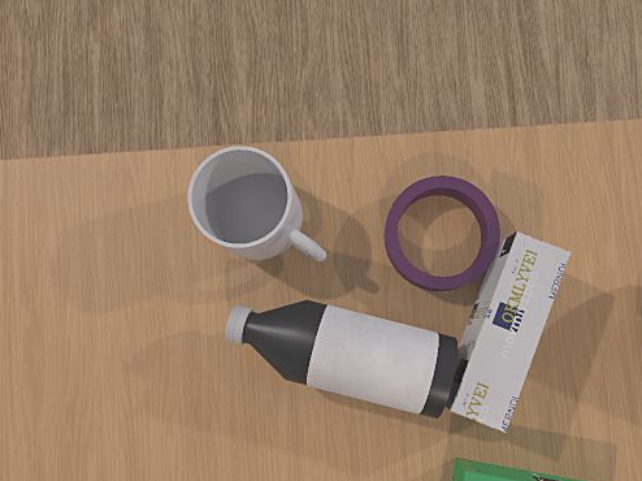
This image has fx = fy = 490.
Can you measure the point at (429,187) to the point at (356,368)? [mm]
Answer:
166mm
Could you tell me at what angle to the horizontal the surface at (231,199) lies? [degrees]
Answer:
0 deg
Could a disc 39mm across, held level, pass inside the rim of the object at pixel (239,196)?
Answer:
yes
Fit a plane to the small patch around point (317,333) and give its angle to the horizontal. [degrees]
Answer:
18 deg
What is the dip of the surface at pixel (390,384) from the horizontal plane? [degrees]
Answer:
24 deg
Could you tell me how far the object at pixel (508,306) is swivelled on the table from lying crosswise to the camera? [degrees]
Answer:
68 deg
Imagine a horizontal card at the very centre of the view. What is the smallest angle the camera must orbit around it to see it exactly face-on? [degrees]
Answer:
11 deg
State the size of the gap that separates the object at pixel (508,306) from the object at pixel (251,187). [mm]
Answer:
133mm
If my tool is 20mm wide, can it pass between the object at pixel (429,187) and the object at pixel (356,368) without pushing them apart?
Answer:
yes
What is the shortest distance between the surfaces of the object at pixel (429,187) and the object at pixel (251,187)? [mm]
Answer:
52mm
